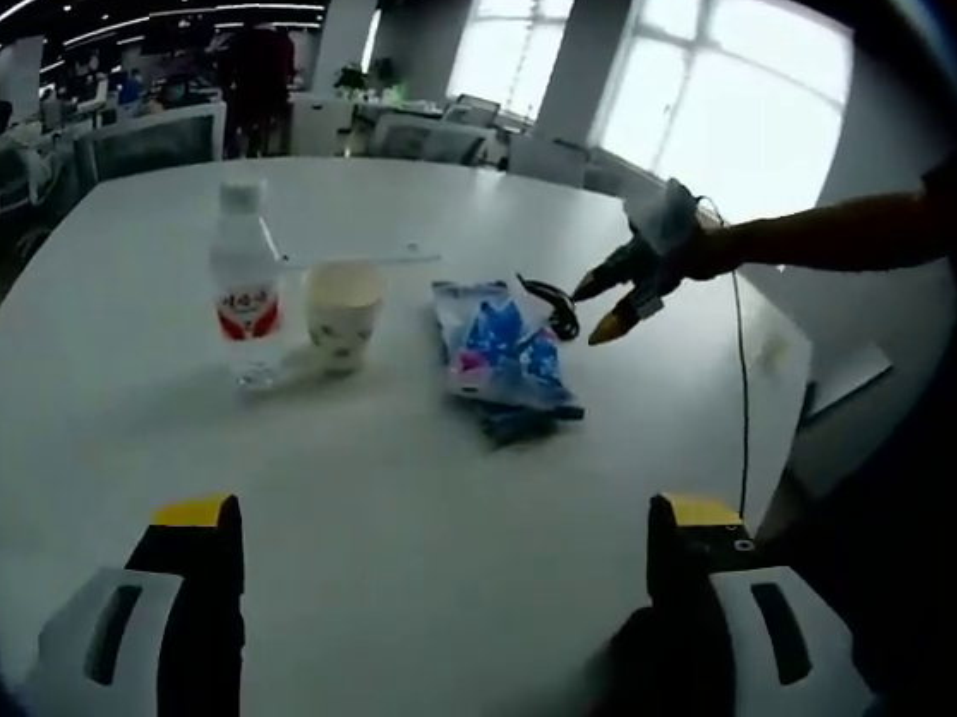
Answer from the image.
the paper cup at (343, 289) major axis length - 4.0 inches
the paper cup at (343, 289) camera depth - 11.9 inches
